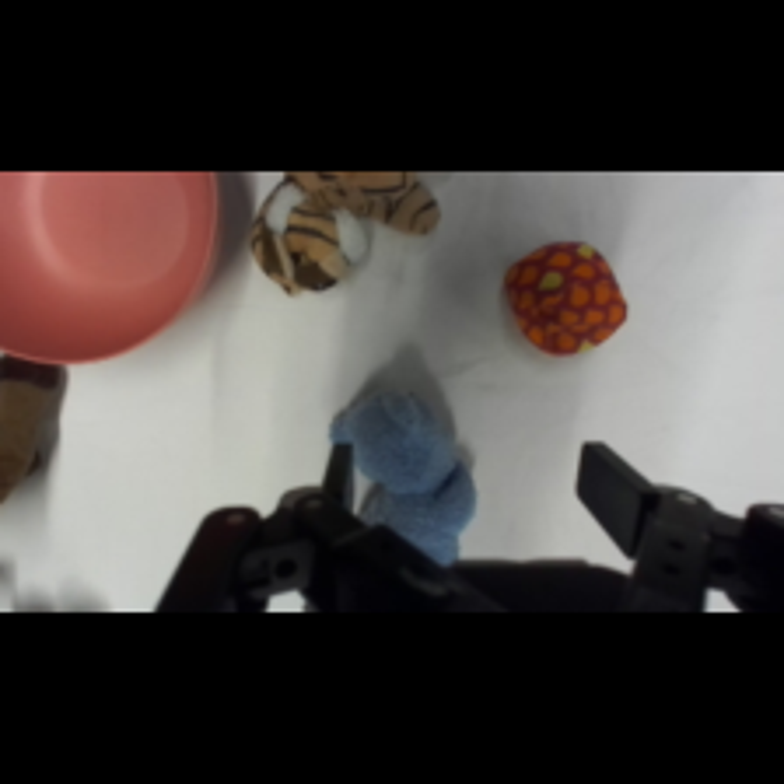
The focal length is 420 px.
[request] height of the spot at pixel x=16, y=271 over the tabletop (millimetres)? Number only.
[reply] 18
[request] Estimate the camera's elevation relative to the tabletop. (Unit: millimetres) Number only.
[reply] 292
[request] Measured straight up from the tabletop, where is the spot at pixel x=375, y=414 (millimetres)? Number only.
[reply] 44
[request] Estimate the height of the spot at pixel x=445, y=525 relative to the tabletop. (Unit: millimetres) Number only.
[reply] 62
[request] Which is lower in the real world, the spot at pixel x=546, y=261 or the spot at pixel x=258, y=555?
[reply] spot at pixel x=546, y=261
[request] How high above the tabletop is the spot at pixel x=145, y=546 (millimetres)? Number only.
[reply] 0
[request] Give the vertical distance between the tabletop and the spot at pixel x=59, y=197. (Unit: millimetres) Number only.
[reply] 0
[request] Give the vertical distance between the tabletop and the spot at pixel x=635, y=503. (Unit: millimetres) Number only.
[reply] 185
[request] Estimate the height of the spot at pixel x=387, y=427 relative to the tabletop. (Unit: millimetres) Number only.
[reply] 51
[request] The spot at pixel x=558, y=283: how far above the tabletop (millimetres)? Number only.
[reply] 46
